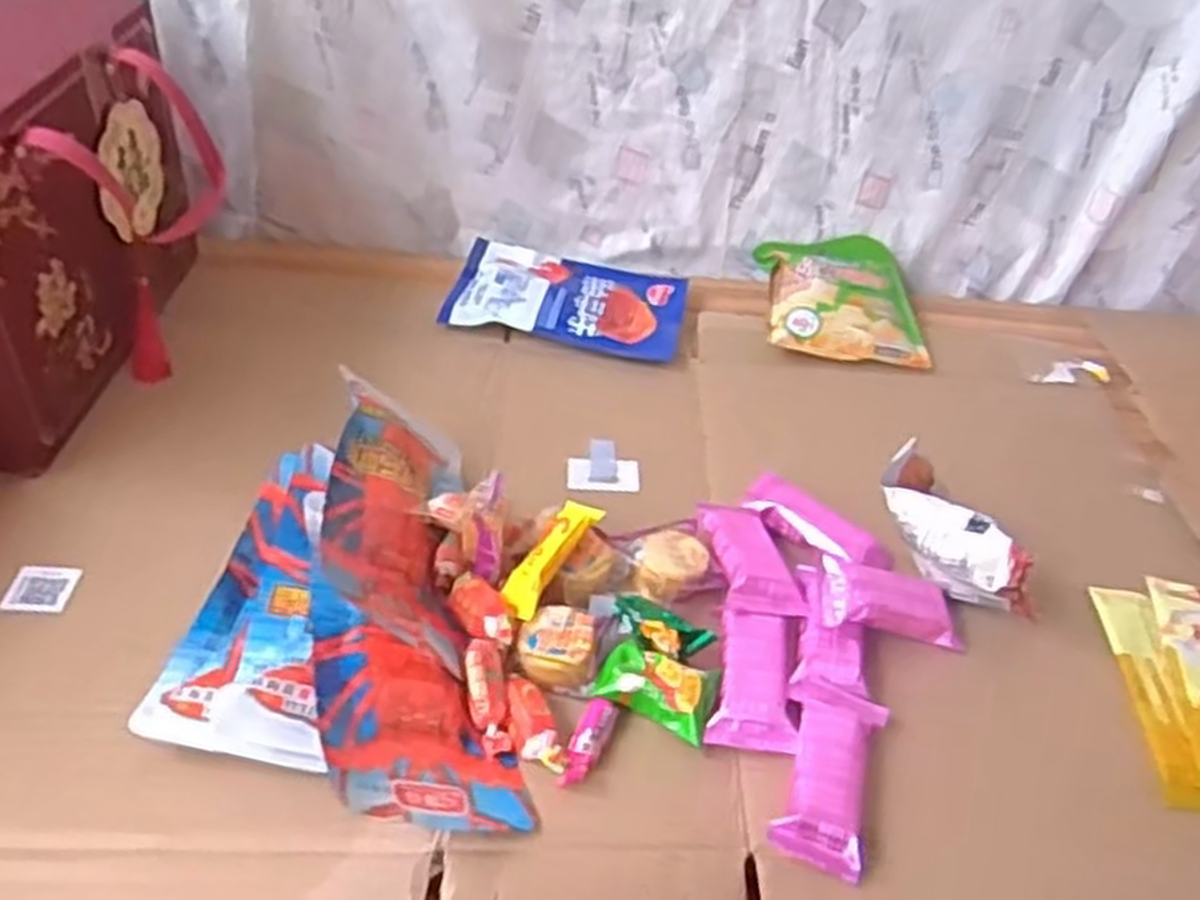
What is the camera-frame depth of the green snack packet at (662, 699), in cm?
52.9
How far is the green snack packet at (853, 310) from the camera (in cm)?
84.1
